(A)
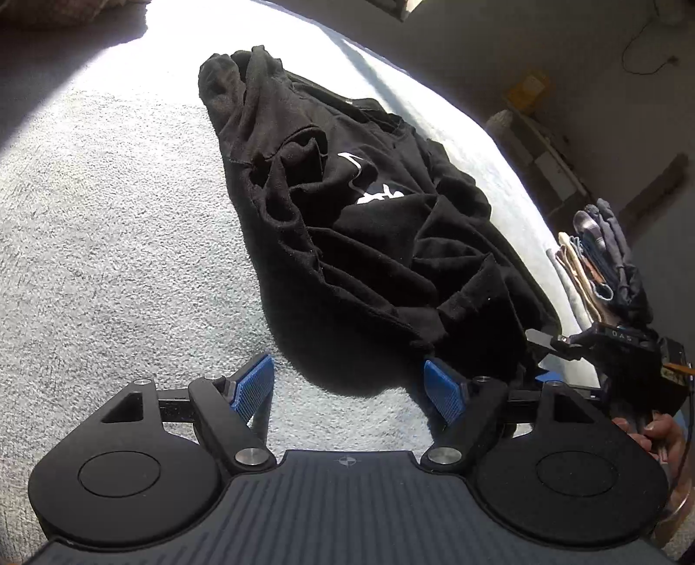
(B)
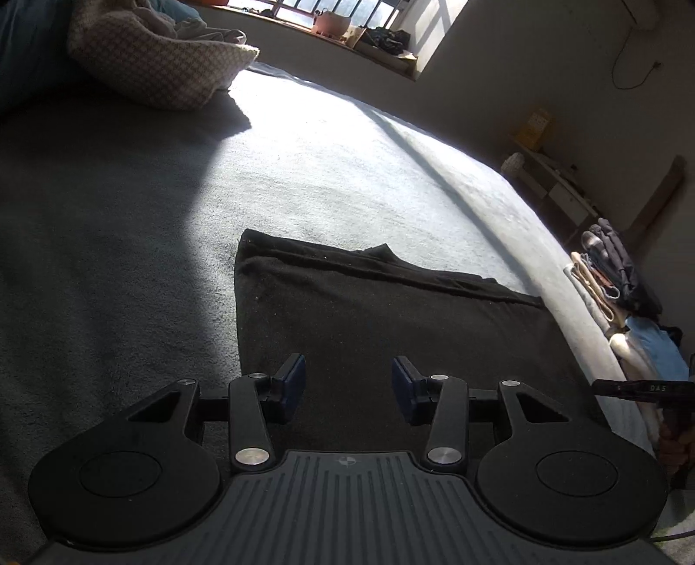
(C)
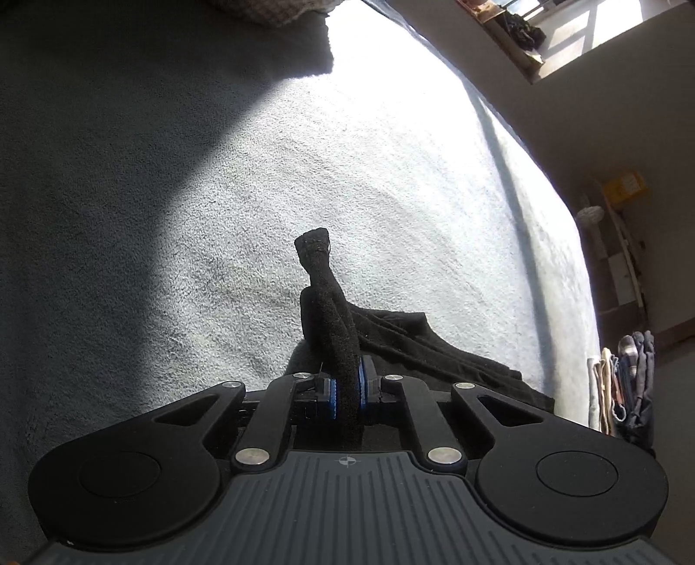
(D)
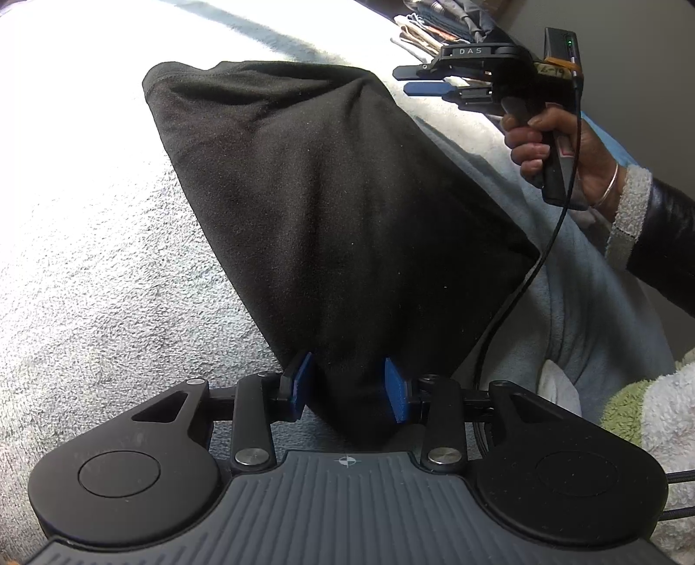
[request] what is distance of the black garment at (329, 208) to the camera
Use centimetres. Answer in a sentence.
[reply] I'd say 18.9 cm.
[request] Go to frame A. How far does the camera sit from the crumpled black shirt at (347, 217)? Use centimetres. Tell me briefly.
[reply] Roughly 20.9 cm.
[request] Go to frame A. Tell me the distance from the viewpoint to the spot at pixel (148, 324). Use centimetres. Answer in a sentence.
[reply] It's about 12.3 cm away.
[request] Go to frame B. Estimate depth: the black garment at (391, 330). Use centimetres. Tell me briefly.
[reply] Approximately 26.7 cm.
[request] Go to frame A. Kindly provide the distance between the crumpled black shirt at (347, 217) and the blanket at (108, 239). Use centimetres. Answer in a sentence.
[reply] That's roughly 14.4 cm.
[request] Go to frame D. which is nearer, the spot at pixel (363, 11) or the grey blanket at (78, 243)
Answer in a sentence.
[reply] That would be the grey blanket at (78, 243).
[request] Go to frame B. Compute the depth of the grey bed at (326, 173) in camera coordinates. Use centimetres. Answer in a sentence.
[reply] It's roughly 42.6 cm from the lens.
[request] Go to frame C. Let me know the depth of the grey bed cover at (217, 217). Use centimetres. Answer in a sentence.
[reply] I'd say 19.1 cm.
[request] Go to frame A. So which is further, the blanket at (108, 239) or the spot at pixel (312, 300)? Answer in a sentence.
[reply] The spot at pixel (312, 300) sits farther back.
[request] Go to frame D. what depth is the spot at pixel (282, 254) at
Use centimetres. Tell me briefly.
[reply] Approximately 16.7 cm.
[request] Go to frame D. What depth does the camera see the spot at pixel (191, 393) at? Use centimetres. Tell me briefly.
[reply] Close to 8.5 cm.
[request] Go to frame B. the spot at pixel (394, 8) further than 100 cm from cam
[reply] yes
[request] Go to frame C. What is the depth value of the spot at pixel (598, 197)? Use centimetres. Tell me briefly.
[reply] Somewhere near 143.9 cm.
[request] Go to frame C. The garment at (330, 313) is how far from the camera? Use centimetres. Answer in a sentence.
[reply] It's roughly 14.7 cm from the lens.
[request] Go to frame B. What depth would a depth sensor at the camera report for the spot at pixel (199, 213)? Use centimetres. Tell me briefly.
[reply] 26.5 cm from the camera.
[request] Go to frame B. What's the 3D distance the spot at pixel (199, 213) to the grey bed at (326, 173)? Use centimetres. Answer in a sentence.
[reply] It's about 21.0 cm.
